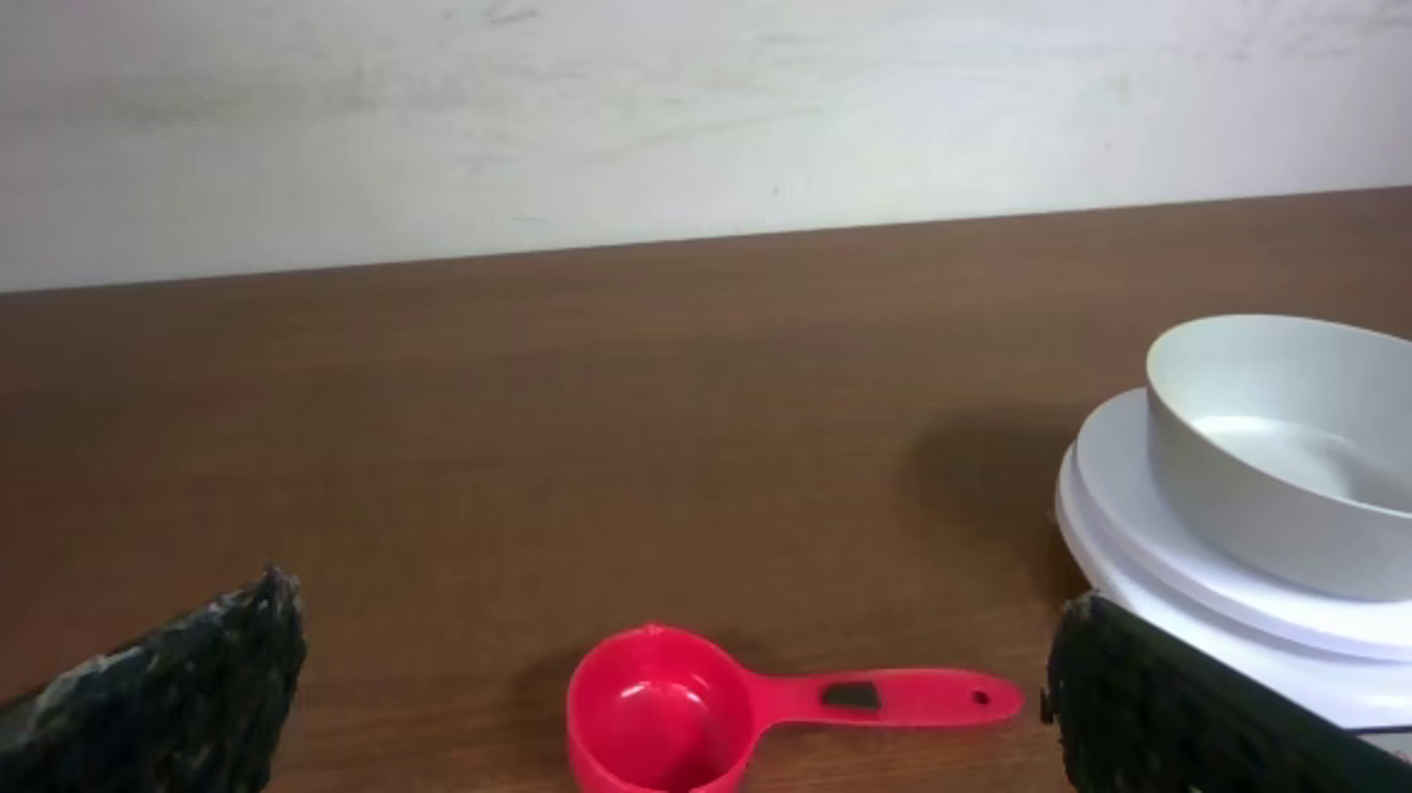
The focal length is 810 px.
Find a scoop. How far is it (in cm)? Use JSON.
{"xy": [675, 709], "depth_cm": 26.3}
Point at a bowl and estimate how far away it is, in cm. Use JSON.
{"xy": [1314, 444], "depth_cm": 31.5}
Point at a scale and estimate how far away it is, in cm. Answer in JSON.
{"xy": [1373, 660], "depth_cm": 25.2}
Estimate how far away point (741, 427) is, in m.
0.412
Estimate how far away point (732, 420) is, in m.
0.419
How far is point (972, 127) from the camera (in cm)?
60.3
